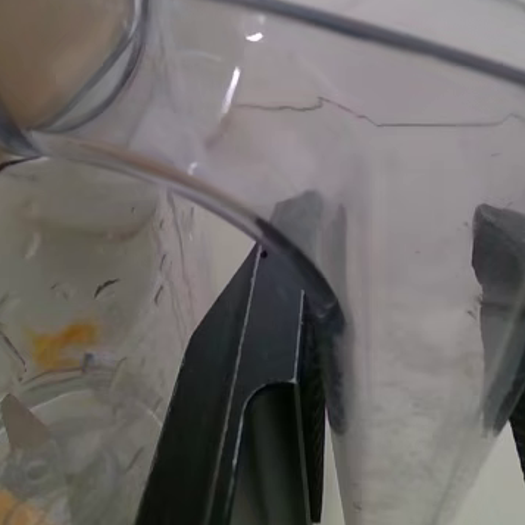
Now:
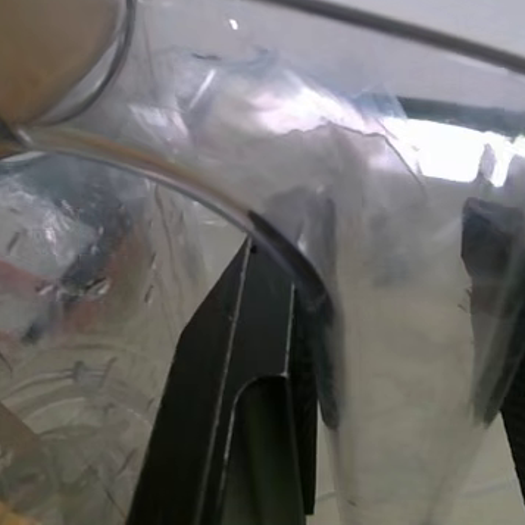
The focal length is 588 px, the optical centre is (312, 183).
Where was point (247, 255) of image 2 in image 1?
on the gripper
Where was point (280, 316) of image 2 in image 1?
on the gripper
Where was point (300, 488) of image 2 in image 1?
on the gripper
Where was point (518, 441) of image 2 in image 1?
on the gripper
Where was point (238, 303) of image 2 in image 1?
on the gripper
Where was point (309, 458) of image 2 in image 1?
on the gripper
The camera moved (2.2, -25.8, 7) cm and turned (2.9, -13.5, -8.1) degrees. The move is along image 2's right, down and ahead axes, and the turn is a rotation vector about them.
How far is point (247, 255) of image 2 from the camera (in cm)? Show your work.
Same point in image 1: it moves with the camera, so can't triangulate
Depth ≈ 6.9 cm
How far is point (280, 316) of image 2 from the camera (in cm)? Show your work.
Same point in image 1: it moves with the camera, so can't triangulate
Depth ≈ 6.9 cm
